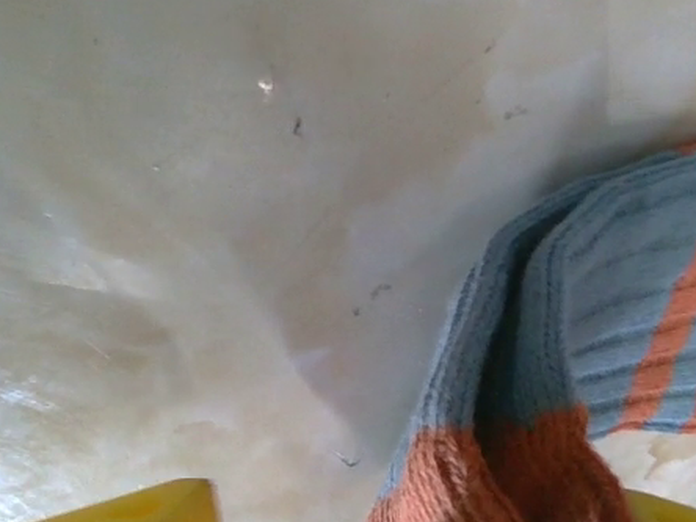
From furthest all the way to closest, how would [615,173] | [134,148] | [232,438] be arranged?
[232,438]
[615,173]
[134,148]

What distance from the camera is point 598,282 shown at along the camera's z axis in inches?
4.33

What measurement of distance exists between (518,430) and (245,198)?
0.162 ft

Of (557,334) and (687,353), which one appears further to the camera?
(687,353)

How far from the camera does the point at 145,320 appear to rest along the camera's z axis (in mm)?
96

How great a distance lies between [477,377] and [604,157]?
0.136 feet

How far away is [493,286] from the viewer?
9.4 centimetres

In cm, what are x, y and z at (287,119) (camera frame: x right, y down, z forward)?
(-0.7, -1.8, 7.9)

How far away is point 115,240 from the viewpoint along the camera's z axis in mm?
85

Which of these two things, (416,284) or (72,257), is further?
(416,284)

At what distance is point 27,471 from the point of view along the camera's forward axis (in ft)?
0.38

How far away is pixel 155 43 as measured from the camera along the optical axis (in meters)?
0.07

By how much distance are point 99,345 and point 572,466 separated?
0.07m

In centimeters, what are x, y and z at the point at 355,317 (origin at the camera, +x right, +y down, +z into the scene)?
(0.1, 1.0, 10.9)

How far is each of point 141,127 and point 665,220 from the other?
0.279 ft

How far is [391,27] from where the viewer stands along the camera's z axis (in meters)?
0.07

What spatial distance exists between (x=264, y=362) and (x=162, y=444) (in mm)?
28

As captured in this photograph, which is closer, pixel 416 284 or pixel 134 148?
pixel 134 148

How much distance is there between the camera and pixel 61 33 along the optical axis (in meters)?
0.07

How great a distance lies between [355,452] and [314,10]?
10.3cm

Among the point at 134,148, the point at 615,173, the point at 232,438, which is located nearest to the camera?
the point at 134,148

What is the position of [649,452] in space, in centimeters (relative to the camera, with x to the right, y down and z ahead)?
(10.2, 6.5, 19.9)

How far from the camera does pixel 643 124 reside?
3.73 inches
